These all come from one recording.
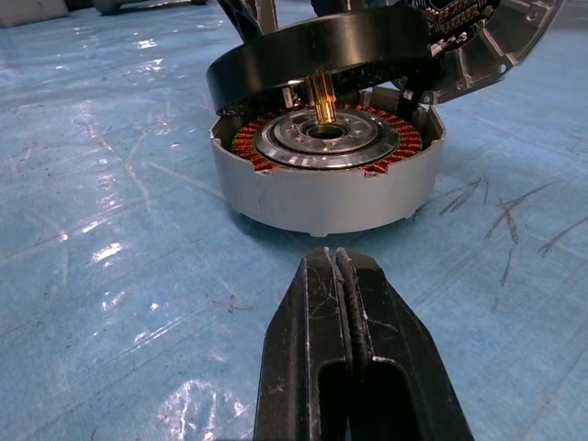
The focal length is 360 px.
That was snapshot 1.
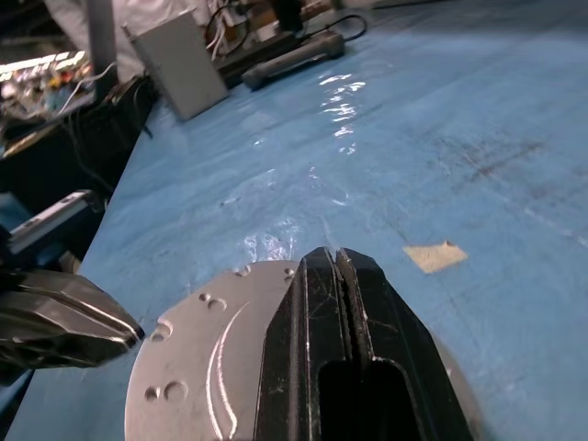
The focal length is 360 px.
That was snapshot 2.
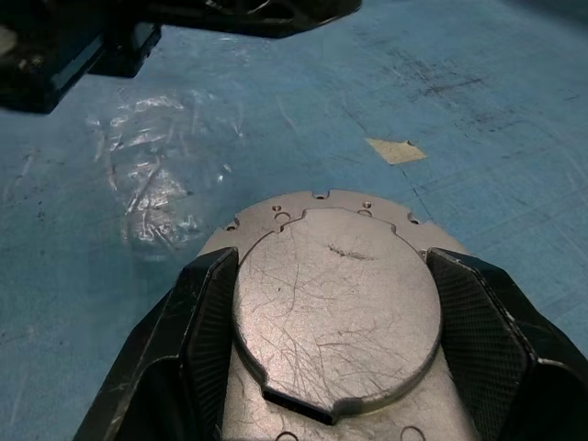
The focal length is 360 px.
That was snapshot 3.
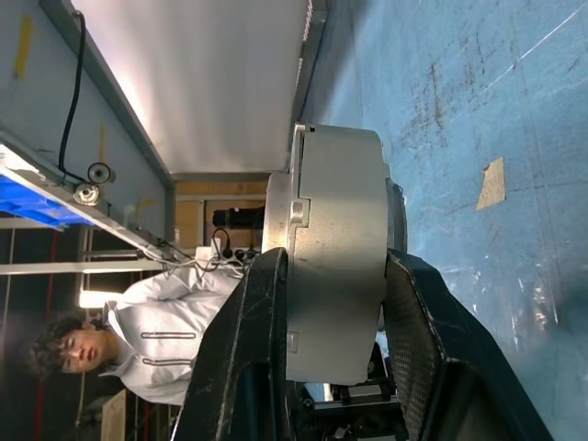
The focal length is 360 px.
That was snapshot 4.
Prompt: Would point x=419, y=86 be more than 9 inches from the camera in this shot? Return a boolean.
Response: True

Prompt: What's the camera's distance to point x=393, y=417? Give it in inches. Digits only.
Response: 7.9

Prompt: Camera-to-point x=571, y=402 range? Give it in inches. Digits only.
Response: 6.0

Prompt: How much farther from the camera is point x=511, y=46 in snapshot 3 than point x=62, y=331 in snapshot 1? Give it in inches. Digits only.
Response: 8.1

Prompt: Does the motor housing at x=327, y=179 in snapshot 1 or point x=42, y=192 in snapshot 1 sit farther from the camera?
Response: point x=42, y=192 in snapshot 1

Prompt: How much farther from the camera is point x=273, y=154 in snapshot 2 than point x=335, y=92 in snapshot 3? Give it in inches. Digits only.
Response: 6.3

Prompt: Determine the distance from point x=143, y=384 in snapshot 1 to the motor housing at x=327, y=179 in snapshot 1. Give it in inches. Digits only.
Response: 3.0

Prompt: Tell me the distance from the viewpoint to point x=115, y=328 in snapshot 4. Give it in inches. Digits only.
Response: 45.8

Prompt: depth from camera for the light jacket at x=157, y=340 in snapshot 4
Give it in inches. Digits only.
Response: 45.9

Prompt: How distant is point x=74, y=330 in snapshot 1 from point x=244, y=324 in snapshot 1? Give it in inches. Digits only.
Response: 2.0

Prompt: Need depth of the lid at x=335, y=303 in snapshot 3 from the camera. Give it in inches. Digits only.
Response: 3.5

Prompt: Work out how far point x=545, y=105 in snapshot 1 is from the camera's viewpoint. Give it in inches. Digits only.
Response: 8.8

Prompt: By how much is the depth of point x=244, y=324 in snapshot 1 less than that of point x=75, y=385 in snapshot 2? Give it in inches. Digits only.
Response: 4.7

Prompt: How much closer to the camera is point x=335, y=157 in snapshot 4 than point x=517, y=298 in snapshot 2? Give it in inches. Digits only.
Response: 2.4

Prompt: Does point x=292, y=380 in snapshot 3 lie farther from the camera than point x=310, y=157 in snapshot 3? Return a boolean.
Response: False

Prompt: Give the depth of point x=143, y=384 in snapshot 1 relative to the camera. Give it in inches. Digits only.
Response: 3.7

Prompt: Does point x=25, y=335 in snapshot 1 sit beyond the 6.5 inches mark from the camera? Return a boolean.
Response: False

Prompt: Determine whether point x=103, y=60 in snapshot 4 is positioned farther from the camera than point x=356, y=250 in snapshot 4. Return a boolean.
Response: True

